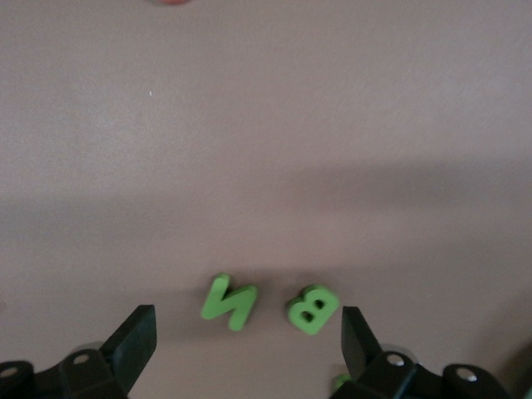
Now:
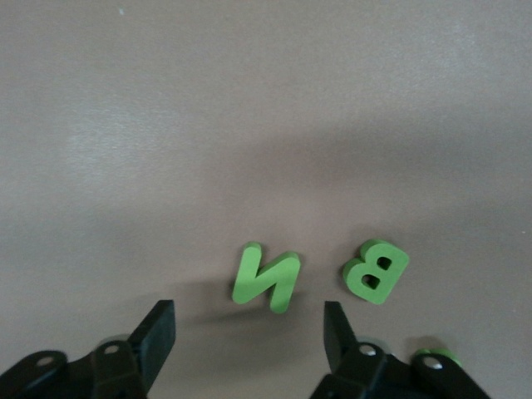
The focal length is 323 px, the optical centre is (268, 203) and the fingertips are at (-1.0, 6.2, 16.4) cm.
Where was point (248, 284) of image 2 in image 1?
[214, 304]
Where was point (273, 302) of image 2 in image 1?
[231, 322]
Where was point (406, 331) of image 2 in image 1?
[331, 358]
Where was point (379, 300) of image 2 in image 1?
[311, 332]
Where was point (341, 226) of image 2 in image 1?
[291, 271]
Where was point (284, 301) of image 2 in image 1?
[240, 323]
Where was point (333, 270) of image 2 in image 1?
[280, 304]
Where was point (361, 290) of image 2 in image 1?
[299, 322]
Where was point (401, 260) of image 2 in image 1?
[333, 304]
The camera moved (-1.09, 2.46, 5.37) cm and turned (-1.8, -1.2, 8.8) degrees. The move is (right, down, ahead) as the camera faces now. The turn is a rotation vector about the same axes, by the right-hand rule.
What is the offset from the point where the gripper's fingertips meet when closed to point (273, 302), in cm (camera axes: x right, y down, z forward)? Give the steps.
Match in image 1: (231, 322)
Lens distortion: small
Without the rotation = (231, 322) rotated by (1.8, 1.2, -8.8) degrees = (256, 314)
Parallax in x = 256 - 273 = -17 px
Pixels from centre = 256 - 268 = -12 px
Depth = (focal length · move right - pixels from centre · move ahead) / parallax = (323 · (-1.09) - (-12) · 5.37) / (-17) = (-352.07 - (-64.44)) / (-17) = -287.63 / (-17) = 16.9 cm
Right of the camera = (x - centre x) · depth / focal length = (273 - 268) · 16.9 / 323 = 0.3 cm
Down from the camera = (y - centre y) · depth / focal length = (302 - 203) · 16.9 / 323 = 5.2 cm
From the fingertips = (right, down, depth) - fingertips = (0.3, 5.2, 16.9) - (-1.0, 6.2, 16.4) = (1.3, -1.0, 0.5) cm
Would the fingertips close on that exact spot? maybe
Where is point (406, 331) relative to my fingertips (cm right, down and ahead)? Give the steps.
Match in image 1: (331, 358)
Lens distortion: small
Without the rotation = (331, 358) rotated by (1.8, 1.2, -8.8) degrees = (359, 335)
Parallax in x = 359 - 406 = -47 px
Pixels from centre = 359 - 268 = 91 px
Depth = (focal length · move right - pixels from centre · move ahead) / parallax = (323 · (-1.09) - 91 · 5.37) / (-47) = (-352.07 - 488.67) / (-47) = -840.74 / (-47) = 17.9 cm
Right of the camera = (x - centre x) · depth / focal length = (406 - 268) · 17.9 / 323 = 7.6 cm
Down from the camera = (y - centre y) · depth / focal length = (331 - 203) · 17.9 / 323 = 7.1 cm
From the fingertips = (right, down, depth) - fingertips = (7.6, 7.1, 17.9) - (-1.0, 6.2, 16.4) = (8.6, 0.9, 1.5) cm
Would the fingertips close on that exact spot? no
